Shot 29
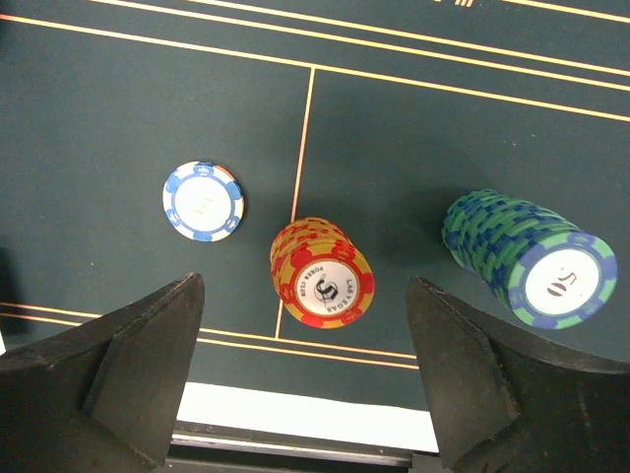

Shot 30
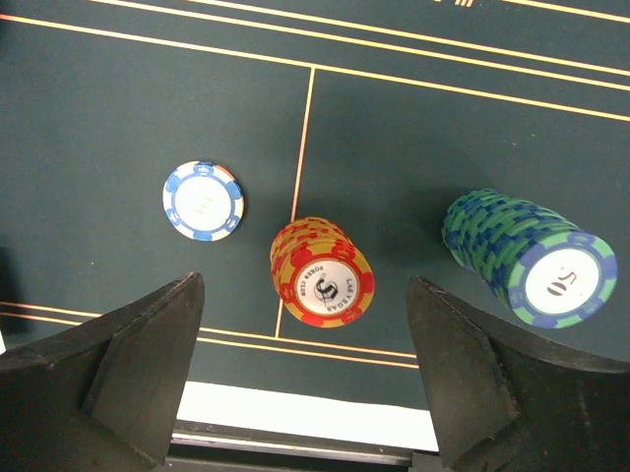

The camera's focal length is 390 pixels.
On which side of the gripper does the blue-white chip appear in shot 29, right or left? Left
